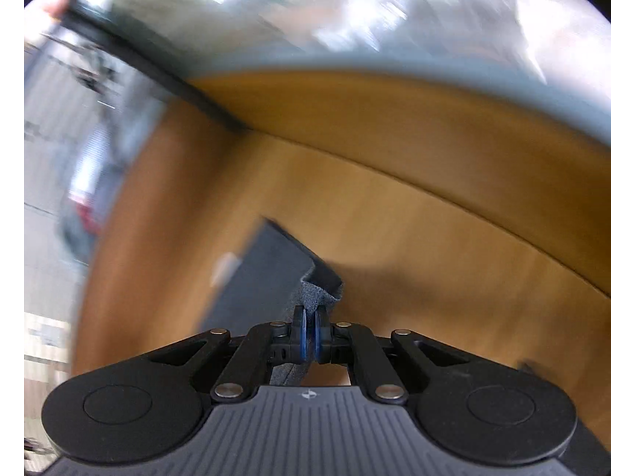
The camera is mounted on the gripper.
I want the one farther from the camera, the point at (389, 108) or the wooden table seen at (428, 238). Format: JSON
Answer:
{"estimate": "wooden table seen at (428, 238)"}
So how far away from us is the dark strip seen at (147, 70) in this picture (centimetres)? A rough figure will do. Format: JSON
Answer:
{"estimate_cm": 23}
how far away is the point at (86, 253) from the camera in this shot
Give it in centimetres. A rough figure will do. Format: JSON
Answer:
{"estimate_cm": 31}
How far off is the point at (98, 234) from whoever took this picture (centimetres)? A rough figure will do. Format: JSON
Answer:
{"estimate_cm": 31}
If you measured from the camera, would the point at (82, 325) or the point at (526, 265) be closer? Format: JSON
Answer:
{"estimate": "point at (526, 265)"}
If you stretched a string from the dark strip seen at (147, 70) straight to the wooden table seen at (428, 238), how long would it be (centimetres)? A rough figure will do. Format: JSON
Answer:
{"estimate_cm": 35}
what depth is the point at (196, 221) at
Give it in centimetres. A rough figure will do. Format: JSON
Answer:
{"estimate_cm": 39}
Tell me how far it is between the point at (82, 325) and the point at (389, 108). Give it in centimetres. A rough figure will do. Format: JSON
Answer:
{"estimate_cm": 50}
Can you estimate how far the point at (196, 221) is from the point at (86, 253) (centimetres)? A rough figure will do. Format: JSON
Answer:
{"estimate_cm": 19}
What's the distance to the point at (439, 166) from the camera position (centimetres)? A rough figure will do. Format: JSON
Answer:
{"estimate_cm": 16}
